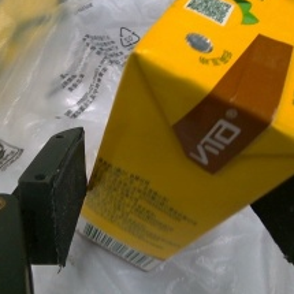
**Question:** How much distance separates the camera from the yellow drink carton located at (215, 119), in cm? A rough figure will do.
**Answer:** around 6 centimeters

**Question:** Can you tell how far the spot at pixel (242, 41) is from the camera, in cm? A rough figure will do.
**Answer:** around 6 centimeters

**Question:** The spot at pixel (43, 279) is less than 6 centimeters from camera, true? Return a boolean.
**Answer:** false

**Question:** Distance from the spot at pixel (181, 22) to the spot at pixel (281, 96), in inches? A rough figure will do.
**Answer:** around 1 inch

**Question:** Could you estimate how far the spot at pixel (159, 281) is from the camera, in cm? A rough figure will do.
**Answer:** around 14 centimeters

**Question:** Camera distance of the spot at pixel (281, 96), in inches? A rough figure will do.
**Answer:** around 2 inches

